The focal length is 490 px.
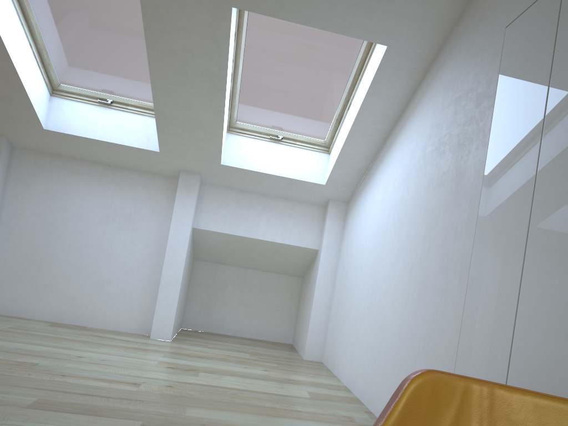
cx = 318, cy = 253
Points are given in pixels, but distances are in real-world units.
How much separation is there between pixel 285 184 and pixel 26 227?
8.54 ft

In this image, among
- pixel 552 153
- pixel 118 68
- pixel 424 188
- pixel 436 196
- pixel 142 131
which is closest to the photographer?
pixel 552 153

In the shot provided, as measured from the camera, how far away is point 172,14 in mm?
3264

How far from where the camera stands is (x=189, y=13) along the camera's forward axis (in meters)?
3.24

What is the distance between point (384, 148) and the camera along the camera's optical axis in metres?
4.25

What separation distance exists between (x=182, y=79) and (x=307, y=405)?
2609 mm

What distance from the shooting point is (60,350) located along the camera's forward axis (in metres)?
3.73

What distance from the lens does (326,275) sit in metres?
5.21

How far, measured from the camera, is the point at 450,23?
3133mm

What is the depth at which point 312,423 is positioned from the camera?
2.92m

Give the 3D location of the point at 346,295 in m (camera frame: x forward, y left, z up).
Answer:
(4.65, -0.27, -0.40)

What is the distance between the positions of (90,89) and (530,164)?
4101 millimetres

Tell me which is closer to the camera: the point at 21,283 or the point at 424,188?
the point at 424,188

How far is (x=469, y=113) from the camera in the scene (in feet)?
8.91

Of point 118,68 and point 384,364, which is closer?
point 384,364

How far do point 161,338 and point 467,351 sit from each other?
11.4 feet

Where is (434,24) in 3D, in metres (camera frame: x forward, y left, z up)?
(3.15, -0.75, 1.47)

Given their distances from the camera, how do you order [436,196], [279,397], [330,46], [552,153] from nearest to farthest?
[552,153] → [436,196] → [279,397] → [330,46]

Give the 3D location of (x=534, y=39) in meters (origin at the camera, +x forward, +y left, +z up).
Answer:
(2.17, -0.96, 0.95)

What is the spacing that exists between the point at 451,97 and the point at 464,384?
8.22ft

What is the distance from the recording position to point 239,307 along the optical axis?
19.8 ft

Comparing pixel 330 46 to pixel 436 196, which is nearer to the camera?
pixel 436 196

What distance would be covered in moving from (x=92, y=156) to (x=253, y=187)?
162 centimetres
